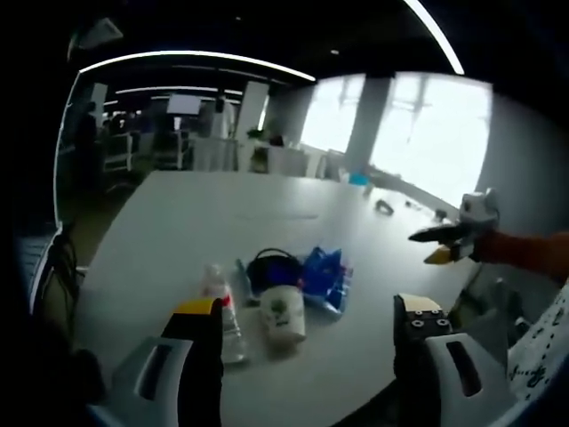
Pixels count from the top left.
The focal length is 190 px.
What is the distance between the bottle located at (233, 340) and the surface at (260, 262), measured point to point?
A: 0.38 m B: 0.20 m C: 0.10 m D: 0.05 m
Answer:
B
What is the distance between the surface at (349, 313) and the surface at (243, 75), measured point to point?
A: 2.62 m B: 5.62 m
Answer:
B
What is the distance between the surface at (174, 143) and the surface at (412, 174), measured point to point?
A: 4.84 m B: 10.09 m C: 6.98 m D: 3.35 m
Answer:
D
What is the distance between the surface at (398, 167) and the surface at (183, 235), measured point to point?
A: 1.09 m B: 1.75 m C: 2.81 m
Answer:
C
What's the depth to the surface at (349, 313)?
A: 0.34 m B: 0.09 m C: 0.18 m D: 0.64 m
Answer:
A
